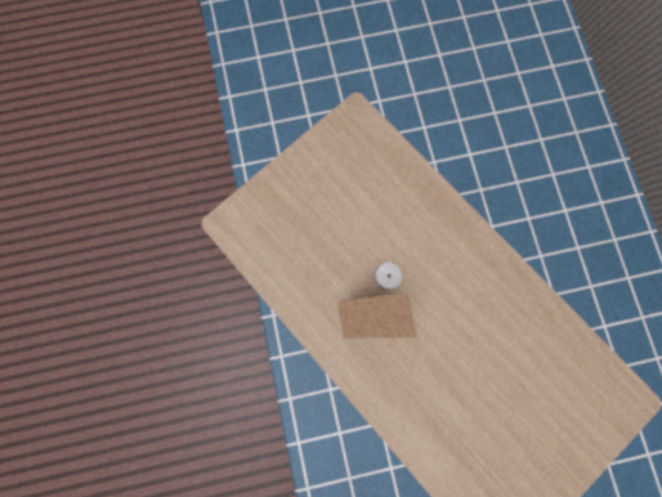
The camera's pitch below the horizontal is 82 degrees.
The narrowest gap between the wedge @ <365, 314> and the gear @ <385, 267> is 0.7 cm.
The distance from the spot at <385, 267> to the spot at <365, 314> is 8.3 cm.
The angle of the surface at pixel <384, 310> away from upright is 27 degrees.
